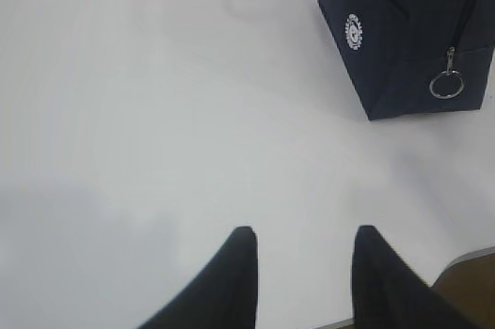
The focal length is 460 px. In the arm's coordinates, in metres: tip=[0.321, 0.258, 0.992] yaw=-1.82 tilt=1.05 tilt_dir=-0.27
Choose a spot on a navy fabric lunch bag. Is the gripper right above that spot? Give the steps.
Navy fabric lunch bag: at (409, 12)
Going straight down, the gripper lands: below the image
Error right in the image ~ 0.083 m
Error up in the image ~ 0.243 m
Image right, in the arm's axes = (cos(yaw), sin(yaw)) = (cos(-1.82), sin(-1.82)) = (-0.247, -0.969)
Image up, in the arm's axes = (-sin(yaw), cos(yaw)) = (0.969, -0.247)
Move = error right * image right + error up * image up = 0.083 * (-0.247, -0.969) + 0.243 * (0.969, -0.247) = (0.215, -0.140) m
Target = tip + move = (0.321, 0.258) + (0.215, -0.140) = (0.536, 0.118) m
Length of the move = sqrt(0.215**2 + (-0.140)**2) = 0.257 m
Lined up (within 0.02 m)? 0.257 >= 0.02, so no
